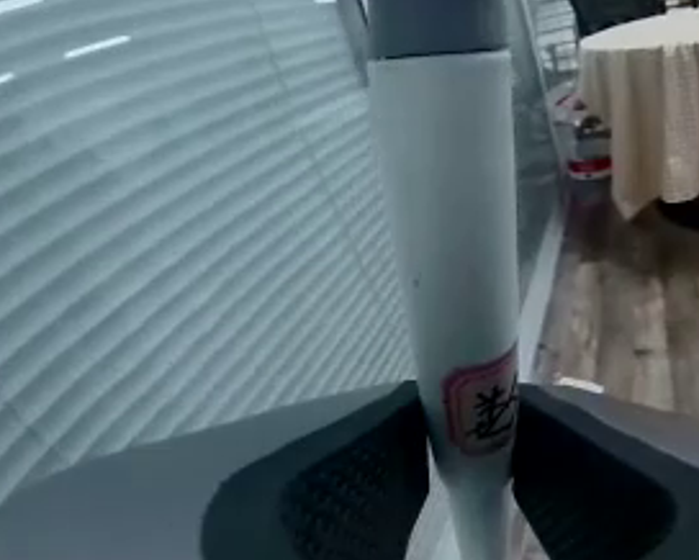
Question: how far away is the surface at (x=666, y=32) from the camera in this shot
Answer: ~76.4 cm

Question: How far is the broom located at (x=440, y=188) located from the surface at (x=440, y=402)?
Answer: ~5.3 cm

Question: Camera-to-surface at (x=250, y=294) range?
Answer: ~40.3 cm

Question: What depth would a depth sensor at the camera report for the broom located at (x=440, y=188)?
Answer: ~6.4 cm

